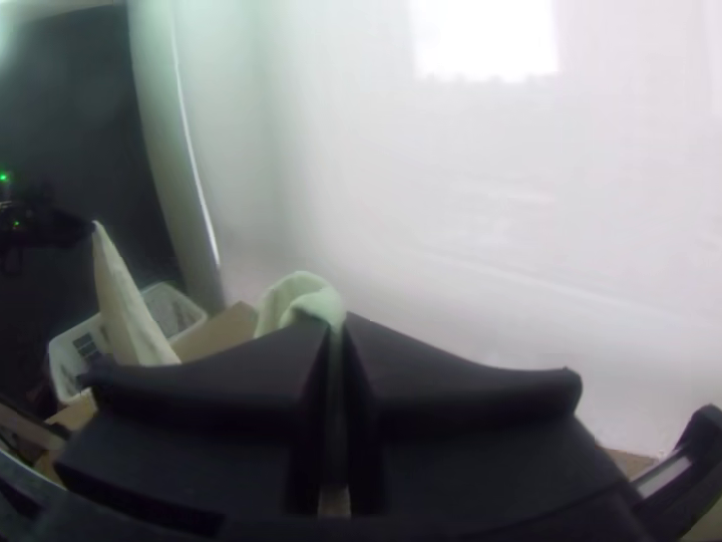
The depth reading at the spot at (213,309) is 1671 mm.
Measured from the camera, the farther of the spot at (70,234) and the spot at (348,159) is the spot at (348,159).
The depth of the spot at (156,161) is 1395 mm.
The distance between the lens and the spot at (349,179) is 748 mm.
